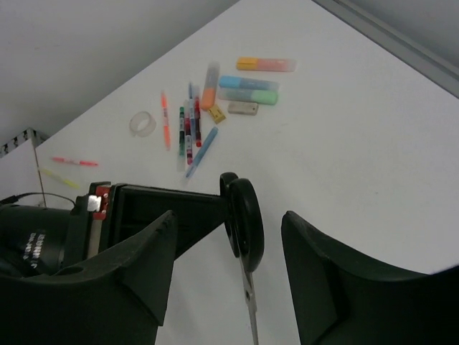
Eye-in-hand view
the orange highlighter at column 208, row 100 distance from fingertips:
42 centimeters.
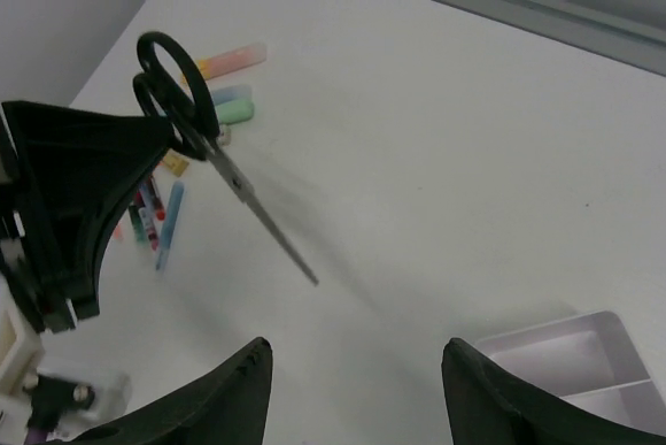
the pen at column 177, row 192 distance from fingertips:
44 centimeters.
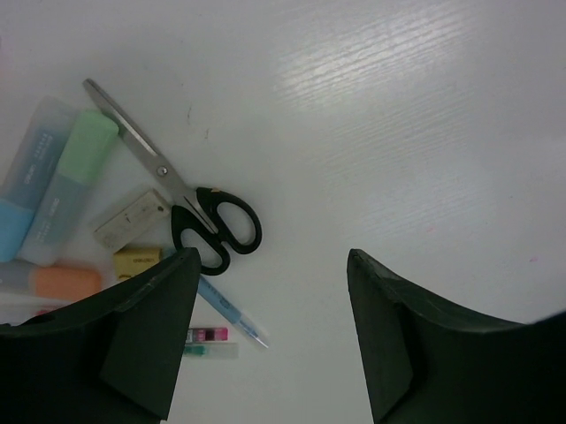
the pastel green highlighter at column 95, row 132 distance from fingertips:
14 centimeters.
